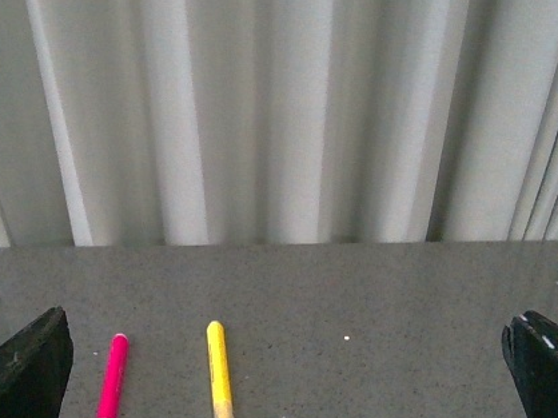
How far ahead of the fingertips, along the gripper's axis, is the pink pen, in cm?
about 22.4 centimetres

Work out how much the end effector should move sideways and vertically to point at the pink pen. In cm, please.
left 11.4 centimetres / down 28.6 centimetres

